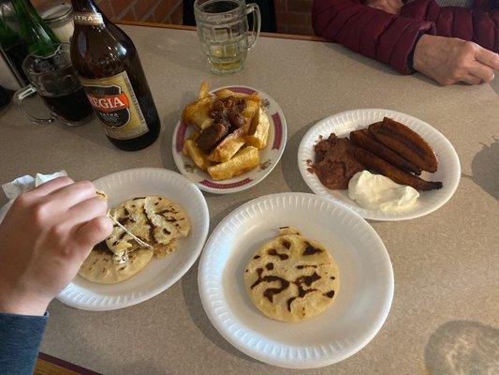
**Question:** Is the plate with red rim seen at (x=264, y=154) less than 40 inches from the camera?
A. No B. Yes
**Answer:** B. Yes

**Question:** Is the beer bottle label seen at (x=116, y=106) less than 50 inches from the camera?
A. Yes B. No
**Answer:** A. Yes

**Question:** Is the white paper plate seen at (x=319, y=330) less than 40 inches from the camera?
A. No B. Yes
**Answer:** B. Yes

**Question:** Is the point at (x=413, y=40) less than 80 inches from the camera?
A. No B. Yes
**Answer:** B. Yes

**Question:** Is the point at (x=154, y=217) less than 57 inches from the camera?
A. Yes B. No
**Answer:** A. Yes

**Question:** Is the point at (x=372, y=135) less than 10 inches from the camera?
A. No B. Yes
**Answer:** A. No

